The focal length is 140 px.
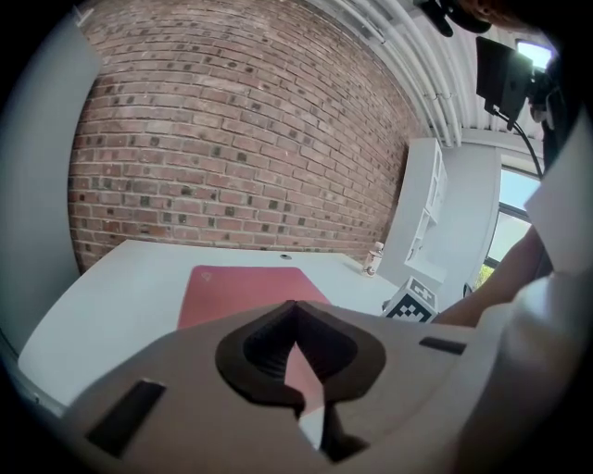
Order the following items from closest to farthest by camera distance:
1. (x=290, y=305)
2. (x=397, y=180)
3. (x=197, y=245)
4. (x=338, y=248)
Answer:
1. (x=290, y=305)
2. (x=197, y=245)
3. (x=338, y=248)
4. (x=397, y=180)

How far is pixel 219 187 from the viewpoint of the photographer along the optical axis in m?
0.52

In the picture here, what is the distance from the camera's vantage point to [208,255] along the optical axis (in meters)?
0.49

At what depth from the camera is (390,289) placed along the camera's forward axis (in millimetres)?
568

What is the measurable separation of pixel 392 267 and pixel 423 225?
49.6 cm

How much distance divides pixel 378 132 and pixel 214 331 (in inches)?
51.96

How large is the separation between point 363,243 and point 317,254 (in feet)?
1.81

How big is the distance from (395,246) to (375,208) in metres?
0.41

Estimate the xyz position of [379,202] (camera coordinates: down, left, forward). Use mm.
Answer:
(-285, -717, 1070)

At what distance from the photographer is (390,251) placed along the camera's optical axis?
45.75 inches

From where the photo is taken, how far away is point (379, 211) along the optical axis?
1112 mm

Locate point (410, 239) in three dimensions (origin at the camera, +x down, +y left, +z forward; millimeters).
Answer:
(33, -1000, 1018)

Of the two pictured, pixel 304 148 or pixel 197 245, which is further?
pixel 304 148

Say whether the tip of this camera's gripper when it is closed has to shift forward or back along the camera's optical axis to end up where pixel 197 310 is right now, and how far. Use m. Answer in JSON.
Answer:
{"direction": "forward", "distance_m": 0.140}

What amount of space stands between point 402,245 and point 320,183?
966 millimetres

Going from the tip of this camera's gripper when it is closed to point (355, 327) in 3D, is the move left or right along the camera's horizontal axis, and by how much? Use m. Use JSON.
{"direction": "right", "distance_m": 0.025}

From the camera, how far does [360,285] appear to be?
55.4 cm

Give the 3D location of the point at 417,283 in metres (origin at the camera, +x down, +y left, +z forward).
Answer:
(0.080, -0.201, 0.180)

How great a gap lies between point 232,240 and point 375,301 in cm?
65.6

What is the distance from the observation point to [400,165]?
1.09 meters

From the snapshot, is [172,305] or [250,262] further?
[250,262]

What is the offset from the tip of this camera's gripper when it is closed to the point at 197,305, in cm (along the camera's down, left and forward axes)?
(10.8, 23.1, 15.1)

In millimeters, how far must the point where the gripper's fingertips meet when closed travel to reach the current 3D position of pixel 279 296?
302

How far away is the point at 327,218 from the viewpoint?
2.774ft

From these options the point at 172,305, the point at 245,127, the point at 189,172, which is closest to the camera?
the point at 172,305

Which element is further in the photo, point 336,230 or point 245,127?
point 336,230

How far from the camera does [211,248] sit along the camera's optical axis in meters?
0.55
